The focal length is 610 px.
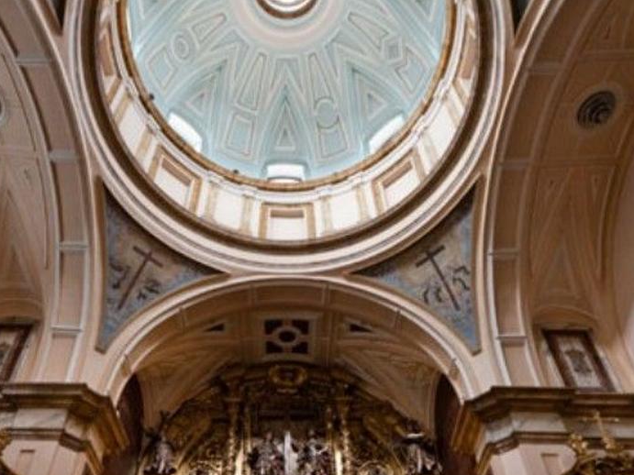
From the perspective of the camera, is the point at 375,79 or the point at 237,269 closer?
the point at 237,269

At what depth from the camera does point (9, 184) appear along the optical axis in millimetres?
9934

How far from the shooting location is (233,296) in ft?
38.2

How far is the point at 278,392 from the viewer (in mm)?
13866

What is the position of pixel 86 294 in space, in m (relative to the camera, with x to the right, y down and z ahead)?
(-3.91, 0.96, 10.26)

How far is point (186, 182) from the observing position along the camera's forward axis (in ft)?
42.9

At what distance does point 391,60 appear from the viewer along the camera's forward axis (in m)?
16.2

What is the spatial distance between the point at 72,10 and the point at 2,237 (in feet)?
13.5

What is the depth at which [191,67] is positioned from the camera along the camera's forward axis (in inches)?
646

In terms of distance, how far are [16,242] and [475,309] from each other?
7995mm

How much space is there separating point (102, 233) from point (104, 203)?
0.53 m

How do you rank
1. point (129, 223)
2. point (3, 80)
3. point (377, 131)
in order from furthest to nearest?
point (377, 131) → point (129, 223) → point (3, 80)

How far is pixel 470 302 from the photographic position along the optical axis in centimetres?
1086

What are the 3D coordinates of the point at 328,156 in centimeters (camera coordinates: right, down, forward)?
(31, -222, 1644)

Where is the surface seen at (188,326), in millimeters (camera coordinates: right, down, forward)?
(-2437, 1672, 11570)

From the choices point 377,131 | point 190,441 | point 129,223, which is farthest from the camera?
point 377,131

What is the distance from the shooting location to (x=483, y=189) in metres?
10.6

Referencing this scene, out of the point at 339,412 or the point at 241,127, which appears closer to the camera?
the point at 339,412

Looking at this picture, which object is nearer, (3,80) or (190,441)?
(3,80)

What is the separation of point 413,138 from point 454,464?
6.60 m

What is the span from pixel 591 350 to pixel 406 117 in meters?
6.98

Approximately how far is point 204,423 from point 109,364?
409 centimetres

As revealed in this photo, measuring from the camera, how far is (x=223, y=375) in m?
13.7
